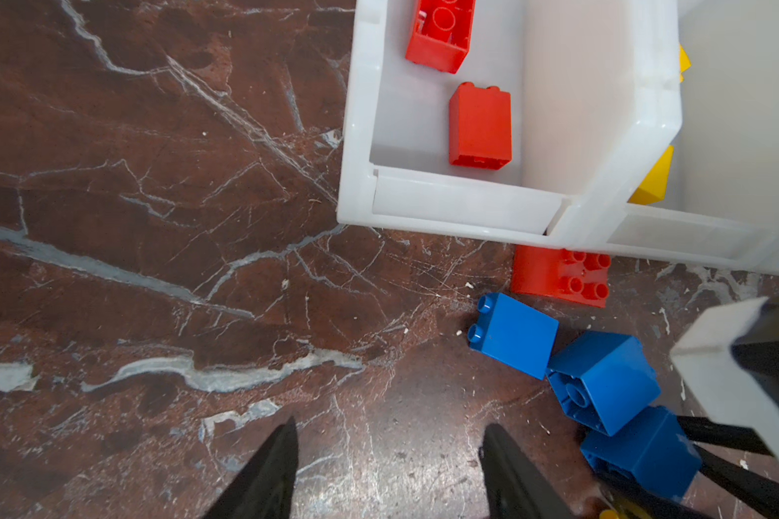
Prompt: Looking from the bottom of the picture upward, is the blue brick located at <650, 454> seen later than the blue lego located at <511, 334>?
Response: No

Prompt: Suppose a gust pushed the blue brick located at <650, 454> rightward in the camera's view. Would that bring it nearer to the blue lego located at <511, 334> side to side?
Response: No

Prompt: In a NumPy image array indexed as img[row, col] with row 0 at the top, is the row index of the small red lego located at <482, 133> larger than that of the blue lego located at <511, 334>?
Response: No

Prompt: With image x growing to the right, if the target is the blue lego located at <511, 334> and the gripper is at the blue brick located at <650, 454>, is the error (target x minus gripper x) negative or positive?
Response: Negative

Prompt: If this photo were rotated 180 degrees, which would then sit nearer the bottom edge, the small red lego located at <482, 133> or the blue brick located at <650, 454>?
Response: The small red lego

